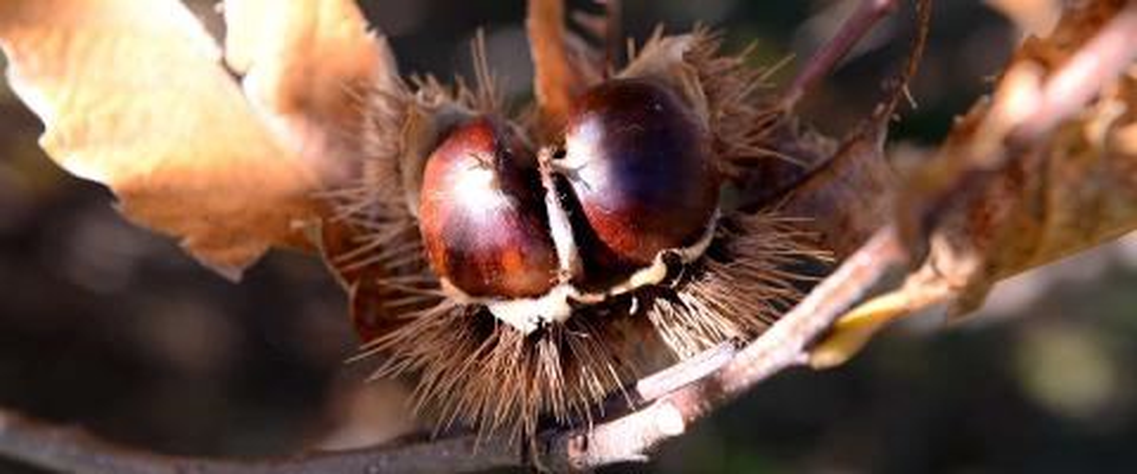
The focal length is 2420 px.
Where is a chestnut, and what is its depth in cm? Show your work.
Position in the image: (640, 169)
Endpoints: (607, 81), (669, 247)
Span in pixels = √((669 − 607)² + (247 − 81)²) = 177 px
Actual span ≈ 2.6 cm
Depth = focal length × actual span / span in pixels = 2420 × 2.6 / 177 = 35.5 cm
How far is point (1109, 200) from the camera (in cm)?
31.8
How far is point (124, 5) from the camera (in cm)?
39.6
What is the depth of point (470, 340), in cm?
37.6
